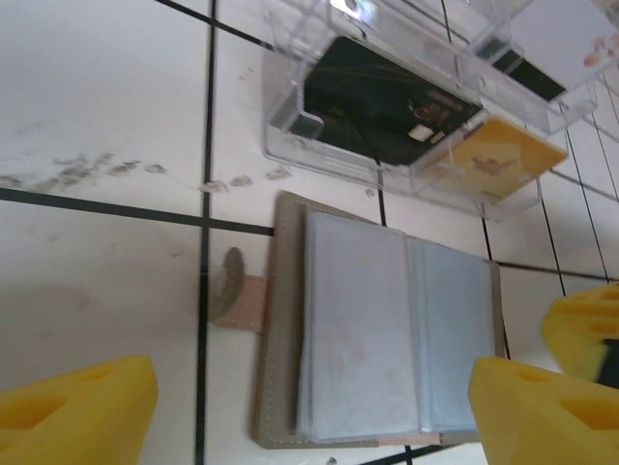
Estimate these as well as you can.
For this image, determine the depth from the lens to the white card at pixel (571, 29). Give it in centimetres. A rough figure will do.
The distance between the lens and the white card at pixel (571, 29) is 20 centimetres.
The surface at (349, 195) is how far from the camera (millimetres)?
The surface at (349, 195) is at a depth of 200 millimetres.
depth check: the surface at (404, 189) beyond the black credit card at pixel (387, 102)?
yep
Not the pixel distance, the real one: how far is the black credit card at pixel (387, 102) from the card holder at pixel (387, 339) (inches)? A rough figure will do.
The 3D distance between the black credit card at pixel (387, 102) and the card holder at pixel (387, 339) comes to 4 inches.
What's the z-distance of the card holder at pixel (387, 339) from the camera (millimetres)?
The z-distance from the camera to the card holder at pixel (387, 339) is 175 millimetres.
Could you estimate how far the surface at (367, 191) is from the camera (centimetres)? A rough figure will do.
The surface at (367, 191) sits 21 centimetres from the camera.
